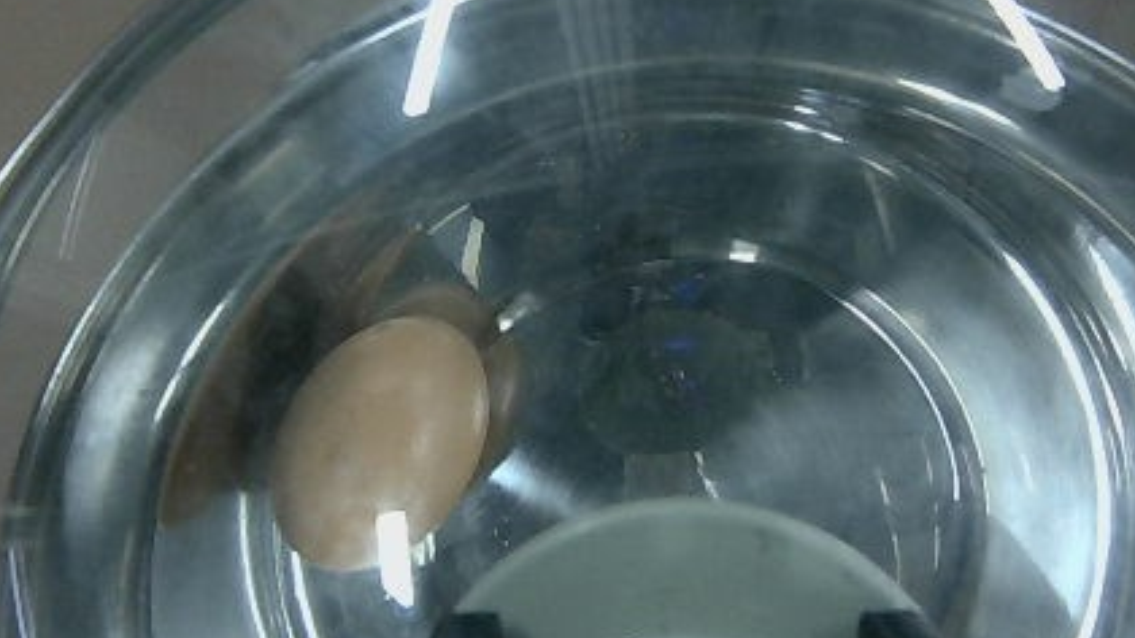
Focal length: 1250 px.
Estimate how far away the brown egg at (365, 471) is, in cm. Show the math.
Physical size ~ 6.0 cm
Edges: (320, 563), (440, 324)
Size in pixels = sqrt((440 - 320)**2 + (563 - 324)**2) = 267 px
Distance = focal length * physical size / size in pixels = 1250 * 6.0 / 267 = 28.1 cm
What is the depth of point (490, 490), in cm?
29.8
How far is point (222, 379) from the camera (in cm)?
24.7
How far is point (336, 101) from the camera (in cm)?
23.3
